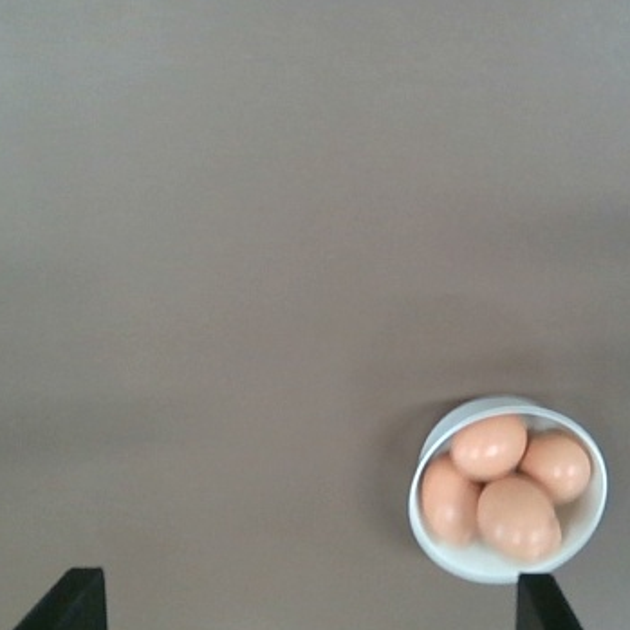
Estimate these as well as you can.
If the end effector travels 20 cm straight along where it's pointed, does it stop short of the white bowl at pixel [477, 564]? (yes/no) yes
How far should the end effector advance along its axis to be level with the brown egg at pixel [517, 520]? [centimetres] Along the tool axis, the brown egg at pixel [517, 520] sits beyond the tool tip by 21.7 cm.
gripper to the brown egg at pixel [517, 520]: go left or go right? From the hand's current position, the brown egg at pixel [517, 520] is to the right.
The white bowl at pixel [477, 564] is on the left or the right of the end effector? With respect to the fingers, the white bowl at pixel [477, 564] is located on the right.
